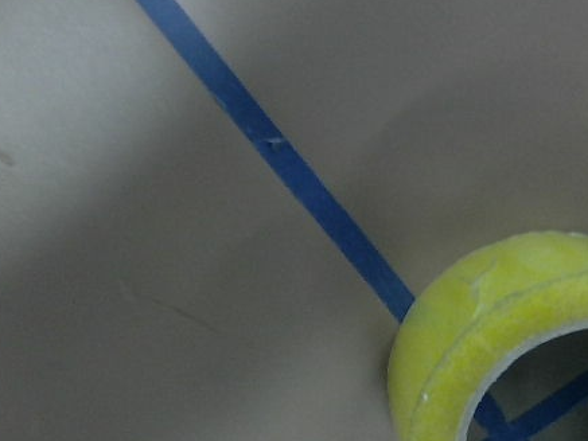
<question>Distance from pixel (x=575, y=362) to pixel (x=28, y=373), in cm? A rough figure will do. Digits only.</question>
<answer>20</answer>
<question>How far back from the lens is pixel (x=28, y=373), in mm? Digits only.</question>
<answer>225</answer>
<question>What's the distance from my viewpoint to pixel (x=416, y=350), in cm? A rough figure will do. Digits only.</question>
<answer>19</answer>
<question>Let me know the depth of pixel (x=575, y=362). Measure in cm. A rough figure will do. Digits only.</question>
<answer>22</answer>
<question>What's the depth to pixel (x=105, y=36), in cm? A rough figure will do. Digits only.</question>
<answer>21</answer>
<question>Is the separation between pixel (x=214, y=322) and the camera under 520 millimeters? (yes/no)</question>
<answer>yes</answer>
